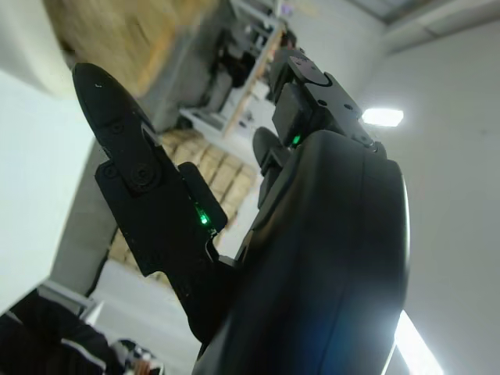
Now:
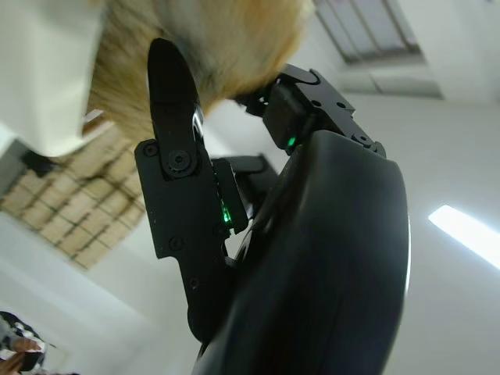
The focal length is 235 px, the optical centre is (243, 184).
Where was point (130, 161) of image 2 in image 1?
hidden
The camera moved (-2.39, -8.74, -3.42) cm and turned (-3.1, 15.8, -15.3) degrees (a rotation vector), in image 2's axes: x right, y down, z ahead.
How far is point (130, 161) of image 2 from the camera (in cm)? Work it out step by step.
Match in image 1: hidden, so can't triangulate
Depth: about 332.6 cm
